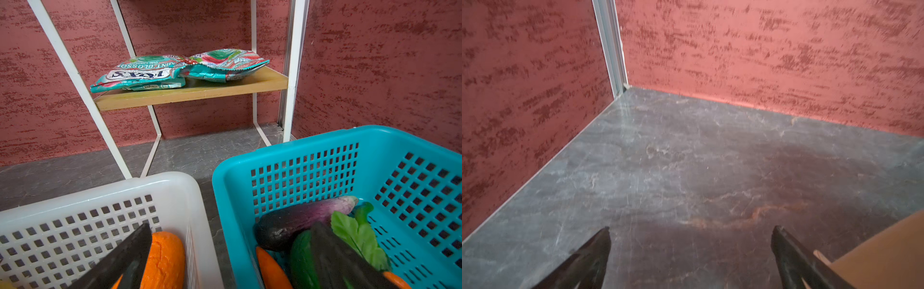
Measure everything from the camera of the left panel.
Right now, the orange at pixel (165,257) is 9.5 centimeters from the gripper tips.
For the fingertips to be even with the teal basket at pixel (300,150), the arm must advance 11.9 centimeters.
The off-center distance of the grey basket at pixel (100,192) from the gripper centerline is 12.9 centimeters left.
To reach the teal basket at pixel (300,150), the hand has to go right.
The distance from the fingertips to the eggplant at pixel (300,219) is 14.0 centimeters.
